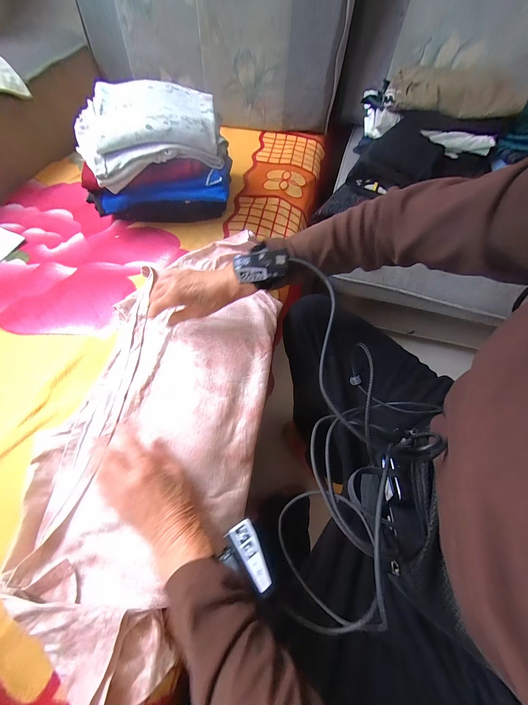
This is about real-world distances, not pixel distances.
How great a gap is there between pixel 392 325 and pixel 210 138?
72.2cm

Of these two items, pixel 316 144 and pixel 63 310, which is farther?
pixel 316 144

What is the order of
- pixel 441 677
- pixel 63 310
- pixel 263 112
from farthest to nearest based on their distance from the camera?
pixel 263 112 → pixel 63 310 → pixel 441 677

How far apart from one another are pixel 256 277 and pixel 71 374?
0.348 m

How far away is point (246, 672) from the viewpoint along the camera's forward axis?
7.63 inches

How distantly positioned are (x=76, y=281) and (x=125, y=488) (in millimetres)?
434

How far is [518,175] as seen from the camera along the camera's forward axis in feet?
0.651

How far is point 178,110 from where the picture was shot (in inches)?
18.52

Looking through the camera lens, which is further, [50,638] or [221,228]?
[221,228]

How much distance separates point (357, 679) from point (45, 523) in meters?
0.400

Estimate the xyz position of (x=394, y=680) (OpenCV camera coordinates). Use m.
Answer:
(0.140, 0.354, 0.269)

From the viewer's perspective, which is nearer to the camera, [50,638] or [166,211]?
[50,638]

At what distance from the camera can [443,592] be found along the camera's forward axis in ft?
0.825

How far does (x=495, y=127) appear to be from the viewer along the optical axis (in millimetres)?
617

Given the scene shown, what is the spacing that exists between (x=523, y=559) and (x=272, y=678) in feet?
0.649

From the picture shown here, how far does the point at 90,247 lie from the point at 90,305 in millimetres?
179

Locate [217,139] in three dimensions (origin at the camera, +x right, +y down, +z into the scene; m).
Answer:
(-0.090, -0.412, 0.484)

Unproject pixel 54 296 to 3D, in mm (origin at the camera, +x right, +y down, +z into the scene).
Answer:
(-407, -109, 485)

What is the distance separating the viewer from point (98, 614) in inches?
10.02

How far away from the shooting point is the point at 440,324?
2.619ft

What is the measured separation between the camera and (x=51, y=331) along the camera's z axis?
45.3 cm

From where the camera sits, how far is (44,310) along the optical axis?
471mm

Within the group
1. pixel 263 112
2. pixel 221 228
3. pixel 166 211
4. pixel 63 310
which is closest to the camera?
pixel 63 310
